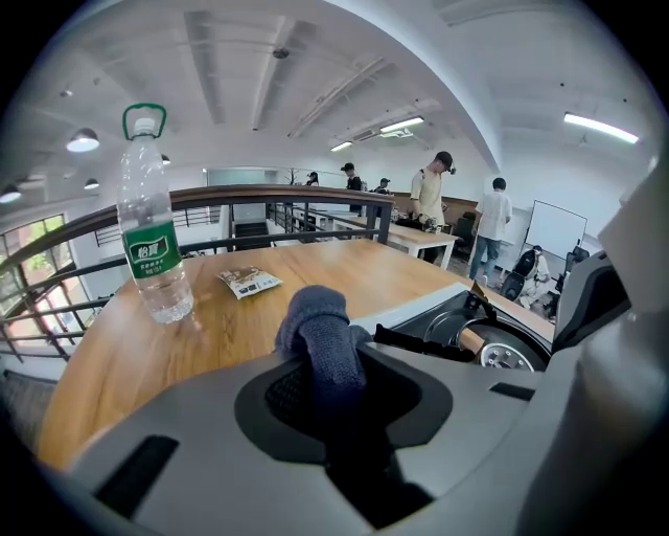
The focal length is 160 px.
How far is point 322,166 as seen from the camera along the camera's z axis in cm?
518.3

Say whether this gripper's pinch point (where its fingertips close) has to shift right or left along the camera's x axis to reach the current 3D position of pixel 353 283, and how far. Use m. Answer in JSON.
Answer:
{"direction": "right", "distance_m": 0.037}

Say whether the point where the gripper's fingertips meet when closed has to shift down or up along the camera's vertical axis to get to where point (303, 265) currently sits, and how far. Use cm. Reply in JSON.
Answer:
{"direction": "up", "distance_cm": 5.8}

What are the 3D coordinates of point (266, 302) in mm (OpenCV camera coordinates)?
(-132, 67, 284)

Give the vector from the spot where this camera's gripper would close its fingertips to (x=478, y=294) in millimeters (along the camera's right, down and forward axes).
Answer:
(194, -14, 67)

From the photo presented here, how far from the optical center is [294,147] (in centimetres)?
478.7

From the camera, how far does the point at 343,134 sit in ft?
13.432

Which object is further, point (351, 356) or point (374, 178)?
point (374, 178)

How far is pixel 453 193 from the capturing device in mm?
3217

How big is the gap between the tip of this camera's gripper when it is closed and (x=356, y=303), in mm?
203

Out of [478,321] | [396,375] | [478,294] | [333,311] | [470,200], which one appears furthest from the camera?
[470,200]

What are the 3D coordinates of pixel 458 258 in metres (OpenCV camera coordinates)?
(2.867, -0.210, 3.135)

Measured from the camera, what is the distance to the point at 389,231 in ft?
3.766

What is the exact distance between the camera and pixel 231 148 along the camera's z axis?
3859 mm

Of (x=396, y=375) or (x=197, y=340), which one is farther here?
(x=197, y=340)

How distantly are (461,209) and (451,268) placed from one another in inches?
71.60

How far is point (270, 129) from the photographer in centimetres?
406.5

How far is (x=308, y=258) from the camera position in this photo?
50.4 cm

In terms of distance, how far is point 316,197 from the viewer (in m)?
0.689

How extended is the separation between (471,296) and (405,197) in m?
4.891

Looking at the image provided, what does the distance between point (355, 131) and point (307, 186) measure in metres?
4.842

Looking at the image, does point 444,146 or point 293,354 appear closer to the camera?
point 293,354

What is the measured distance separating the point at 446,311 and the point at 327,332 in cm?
16.0

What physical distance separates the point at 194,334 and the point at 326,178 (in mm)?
6258

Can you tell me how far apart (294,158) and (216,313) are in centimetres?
639.2

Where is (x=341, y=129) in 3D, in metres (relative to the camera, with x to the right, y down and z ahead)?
(0.189, -4.251, 3.960)

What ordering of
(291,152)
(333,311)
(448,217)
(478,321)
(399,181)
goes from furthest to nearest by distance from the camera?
(291,152) → (399,181) → (448,217) → (478,321) → (333,311)
